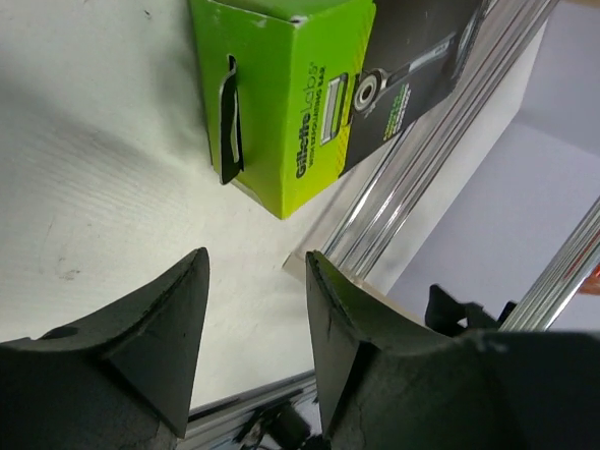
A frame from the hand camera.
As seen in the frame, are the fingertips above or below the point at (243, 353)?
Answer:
Above.
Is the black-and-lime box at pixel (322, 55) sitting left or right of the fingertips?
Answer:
right
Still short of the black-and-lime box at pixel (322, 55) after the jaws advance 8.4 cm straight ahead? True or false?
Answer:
False.
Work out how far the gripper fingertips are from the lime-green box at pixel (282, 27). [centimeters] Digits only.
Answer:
8.0
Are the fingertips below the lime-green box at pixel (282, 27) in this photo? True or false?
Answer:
True.
